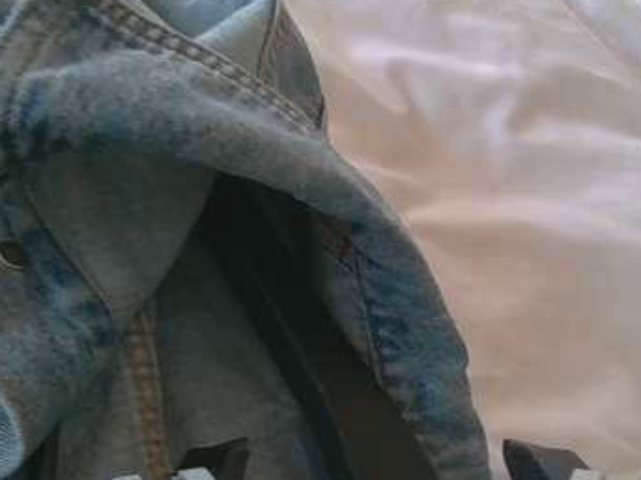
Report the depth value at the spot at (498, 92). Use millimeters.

450 mm

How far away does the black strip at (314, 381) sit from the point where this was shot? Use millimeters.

252 mm

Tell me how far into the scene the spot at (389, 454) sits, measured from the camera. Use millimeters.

243 mm

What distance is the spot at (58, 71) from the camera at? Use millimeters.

219 mm

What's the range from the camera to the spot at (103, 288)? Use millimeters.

228 mm

